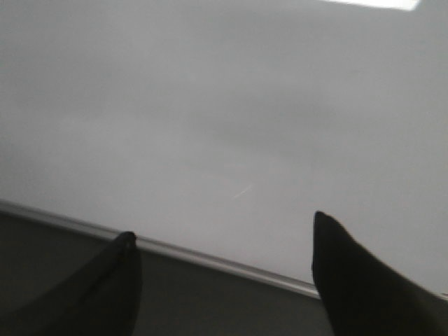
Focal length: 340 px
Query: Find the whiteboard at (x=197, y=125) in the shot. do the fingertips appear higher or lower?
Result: Lower
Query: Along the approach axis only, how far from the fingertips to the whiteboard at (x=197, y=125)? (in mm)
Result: 266 mm
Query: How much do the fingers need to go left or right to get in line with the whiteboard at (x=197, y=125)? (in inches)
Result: Left: 1.3 in
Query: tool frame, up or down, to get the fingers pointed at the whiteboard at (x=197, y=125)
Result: Down
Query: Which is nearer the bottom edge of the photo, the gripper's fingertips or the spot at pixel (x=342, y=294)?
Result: The spot at pixel (x=342, y=294)
